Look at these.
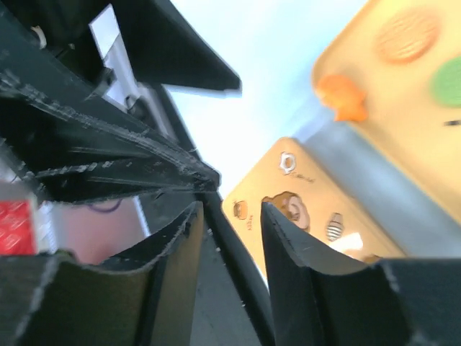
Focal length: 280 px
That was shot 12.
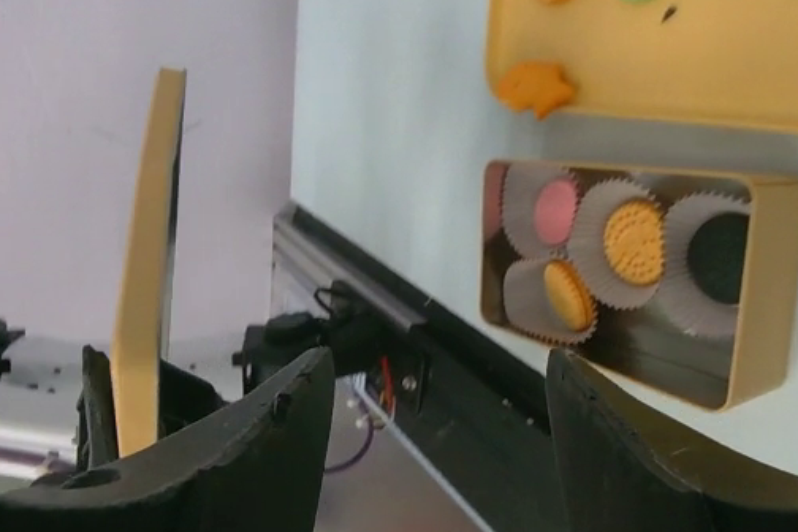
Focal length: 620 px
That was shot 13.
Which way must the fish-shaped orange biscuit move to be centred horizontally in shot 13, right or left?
Left

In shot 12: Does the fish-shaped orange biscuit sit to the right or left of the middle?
Right

